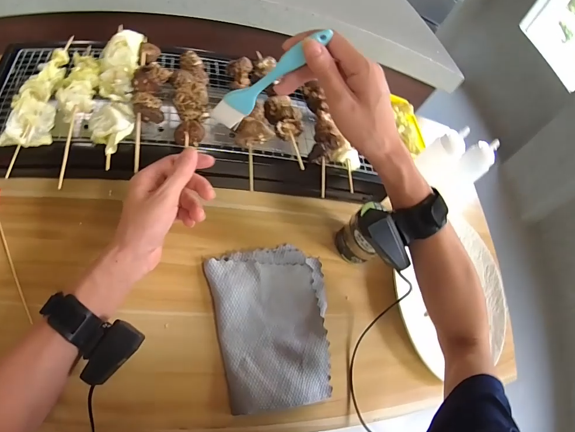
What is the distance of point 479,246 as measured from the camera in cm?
64.5

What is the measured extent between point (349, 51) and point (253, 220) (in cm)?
26.0

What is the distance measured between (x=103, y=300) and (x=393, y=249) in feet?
0.956

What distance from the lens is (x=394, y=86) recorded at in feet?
2.722

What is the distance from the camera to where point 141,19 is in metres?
0.558

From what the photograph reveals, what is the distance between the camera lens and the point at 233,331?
0.388 m

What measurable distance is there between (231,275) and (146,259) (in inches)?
4.70

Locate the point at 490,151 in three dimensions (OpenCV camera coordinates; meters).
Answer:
(0.369, -0.121, 0.559)

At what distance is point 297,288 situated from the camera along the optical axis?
0.452 meters

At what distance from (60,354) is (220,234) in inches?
9.60

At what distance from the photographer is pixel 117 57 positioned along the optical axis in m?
0.396

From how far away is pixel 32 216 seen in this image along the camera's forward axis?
0.357 m

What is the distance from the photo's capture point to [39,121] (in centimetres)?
34.8

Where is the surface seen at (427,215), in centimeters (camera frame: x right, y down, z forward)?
(14.1, -0.4, 33.8)

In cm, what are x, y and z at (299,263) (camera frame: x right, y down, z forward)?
(1.6, 6.2, 47.1)

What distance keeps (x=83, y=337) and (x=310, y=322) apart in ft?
0.881

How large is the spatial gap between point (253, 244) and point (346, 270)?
0.459 ft

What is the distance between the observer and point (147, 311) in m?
0.368
